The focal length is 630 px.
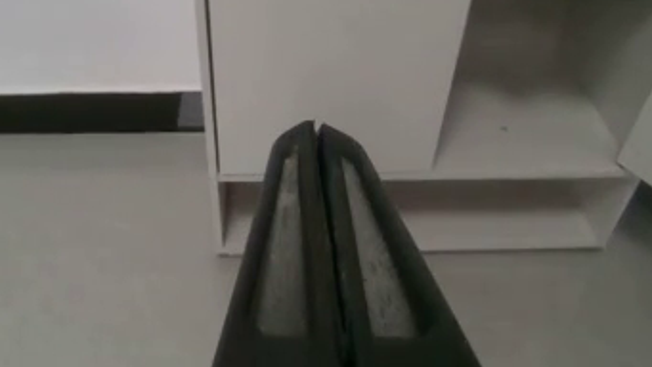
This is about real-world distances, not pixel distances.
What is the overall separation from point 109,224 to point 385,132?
35.6 centimetres

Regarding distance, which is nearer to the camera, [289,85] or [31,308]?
[289,85]

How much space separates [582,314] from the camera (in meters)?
0.71

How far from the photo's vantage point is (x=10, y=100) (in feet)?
2.64

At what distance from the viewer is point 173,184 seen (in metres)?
0.79

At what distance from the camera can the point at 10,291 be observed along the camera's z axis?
656mm

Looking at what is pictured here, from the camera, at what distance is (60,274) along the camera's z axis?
2.228 feet

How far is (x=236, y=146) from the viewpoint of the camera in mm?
590

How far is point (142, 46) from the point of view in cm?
78.1

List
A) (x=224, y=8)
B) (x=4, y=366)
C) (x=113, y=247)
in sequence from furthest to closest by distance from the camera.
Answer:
(x=113, y=247), (x=4, y=366), (x=224, y=8)

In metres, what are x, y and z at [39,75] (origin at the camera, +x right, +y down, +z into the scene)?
(-0.377, -0.142, 0.791)

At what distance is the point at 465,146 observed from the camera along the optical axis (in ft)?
2.28

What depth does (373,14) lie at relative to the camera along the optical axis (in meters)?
0.52

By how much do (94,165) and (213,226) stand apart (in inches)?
9.18

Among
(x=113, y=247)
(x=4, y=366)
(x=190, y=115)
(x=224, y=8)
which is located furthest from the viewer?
(x=190, y=115)

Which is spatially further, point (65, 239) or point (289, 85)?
point (65, 239)

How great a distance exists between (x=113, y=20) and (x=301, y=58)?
337 millimetres

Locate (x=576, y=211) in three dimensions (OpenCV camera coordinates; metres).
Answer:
(0.294, 0.033, 0.780)

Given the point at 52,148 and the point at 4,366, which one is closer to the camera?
the point at 4,366

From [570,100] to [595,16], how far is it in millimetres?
97

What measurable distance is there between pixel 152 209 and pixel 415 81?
0.37 m

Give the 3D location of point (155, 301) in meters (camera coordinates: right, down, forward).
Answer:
(-0.184, 0.126, 0.664)

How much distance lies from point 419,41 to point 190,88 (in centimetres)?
38.9
